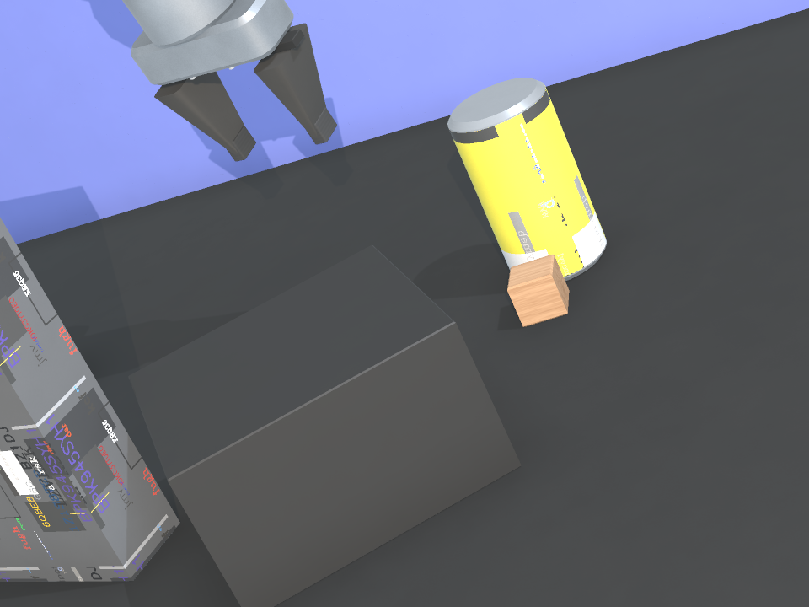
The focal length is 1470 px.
Is it the case that point (584,174) lies farther from the camera than point (190,134)? (Y/N)
=> N
Is it the case that point (390,434) lies farther from the camera than the cube at (538,290)? (Y/N)
=> N
Is it the case that point (303,550) lies farther from the camera than point (154,468)? (Y/N)
=> N
Is it the case that the can at (527,176) lies farther from the camera than point (420,55)? (Y/N)
=> N
Estimate the distance from the camera to point (517,255).
=> Point (517,255) sits about 94.4 cm away.
I want to know how far point (190,134) is from the cube at (538,290).
=> About 61.0 cm.
